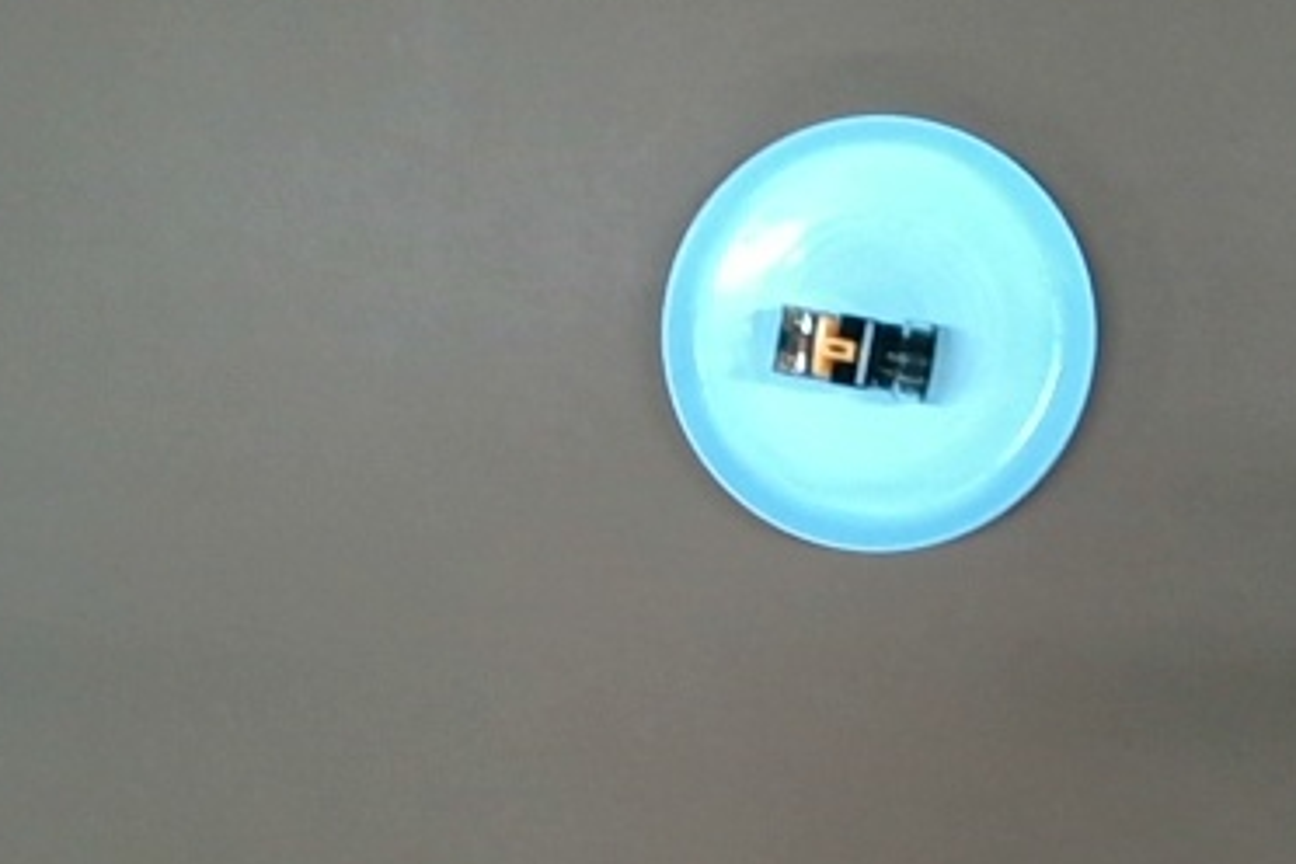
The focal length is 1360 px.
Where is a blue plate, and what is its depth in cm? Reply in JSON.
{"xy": [879, 217], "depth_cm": 58.2}
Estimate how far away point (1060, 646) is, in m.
0.61
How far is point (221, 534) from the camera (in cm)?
64.2
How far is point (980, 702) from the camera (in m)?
0.61
